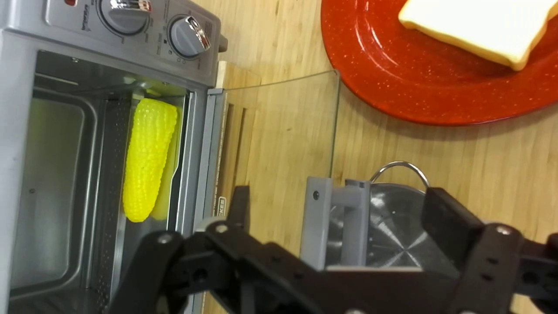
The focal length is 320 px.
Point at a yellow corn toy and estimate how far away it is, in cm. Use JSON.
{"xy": [155, 114], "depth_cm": 37.9}
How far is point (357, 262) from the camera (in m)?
0.248
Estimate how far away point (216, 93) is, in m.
0.368
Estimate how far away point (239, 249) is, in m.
0.100
